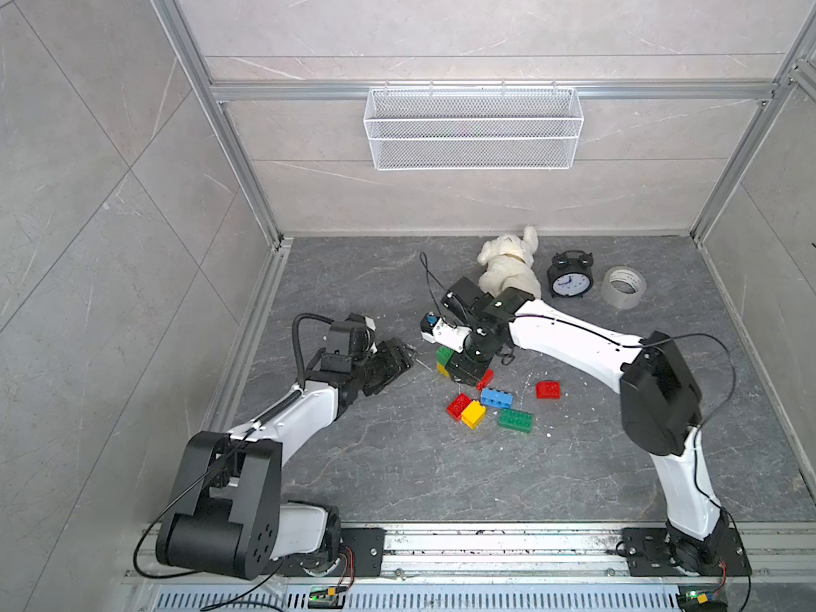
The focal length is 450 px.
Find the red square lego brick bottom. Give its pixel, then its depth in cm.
(459, 404), 90.4 cm
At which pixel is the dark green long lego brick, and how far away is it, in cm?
(526, 422), 88.1 cm
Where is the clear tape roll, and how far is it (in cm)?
(630, 275), 110.9 cm
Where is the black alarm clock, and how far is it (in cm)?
(570, 274), 103.4 cm
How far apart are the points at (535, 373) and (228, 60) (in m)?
0.912
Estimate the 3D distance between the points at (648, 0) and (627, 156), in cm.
34.9
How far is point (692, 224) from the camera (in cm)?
125.1
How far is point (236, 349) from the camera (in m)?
1.069
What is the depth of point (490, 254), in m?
1.107
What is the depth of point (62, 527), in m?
0.629
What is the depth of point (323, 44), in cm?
87.8
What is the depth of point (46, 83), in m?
0.600
